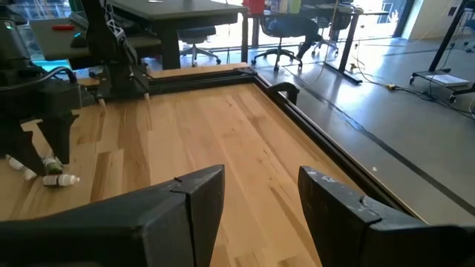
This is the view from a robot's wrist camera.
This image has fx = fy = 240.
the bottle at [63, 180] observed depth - 36.8 centimeters
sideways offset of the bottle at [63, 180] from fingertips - left by 28.8 centimeters
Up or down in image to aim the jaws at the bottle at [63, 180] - down
